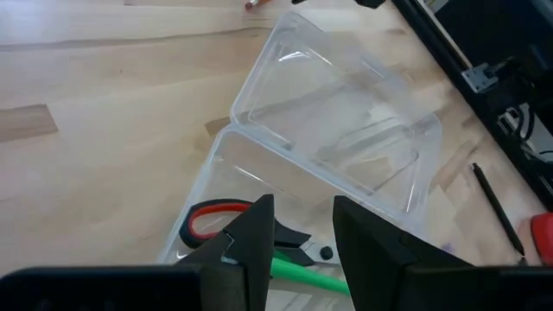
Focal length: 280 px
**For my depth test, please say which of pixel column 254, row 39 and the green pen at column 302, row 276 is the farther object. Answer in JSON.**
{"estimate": "pixel column 254, row 39"}

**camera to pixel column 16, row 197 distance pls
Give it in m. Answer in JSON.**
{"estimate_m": 0.161}

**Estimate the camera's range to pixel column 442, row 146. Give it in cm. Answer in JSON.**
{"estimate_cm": 44.9}

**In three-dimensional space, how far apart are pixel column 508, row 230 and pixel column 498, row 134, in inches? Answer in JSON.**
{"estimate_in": 8.0}

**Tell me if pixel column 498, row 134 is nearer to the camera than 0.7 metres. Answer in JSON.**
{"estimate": true}

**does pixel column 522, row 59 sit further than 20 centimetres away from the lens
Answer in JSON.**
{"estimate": true}

